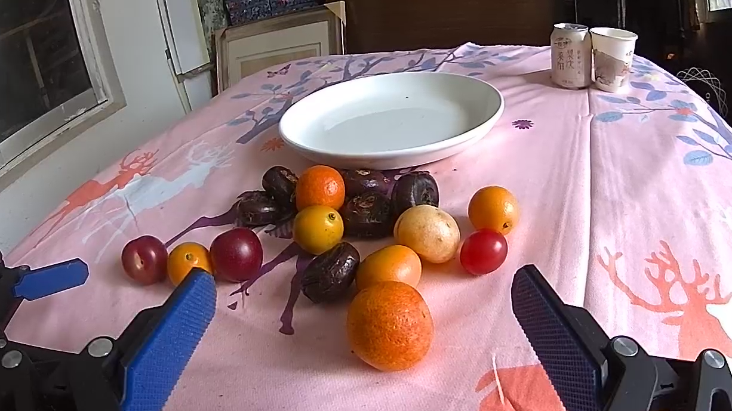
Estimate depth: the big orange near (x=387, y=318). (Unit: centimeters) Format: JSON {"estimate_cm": 15.7}
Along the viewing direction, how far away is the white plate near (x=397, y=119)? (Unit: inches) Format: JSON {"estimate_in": 17.6}
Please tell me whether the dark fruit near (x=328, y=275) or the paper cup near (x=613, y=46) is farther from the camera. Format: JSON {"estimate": "paper cup"}
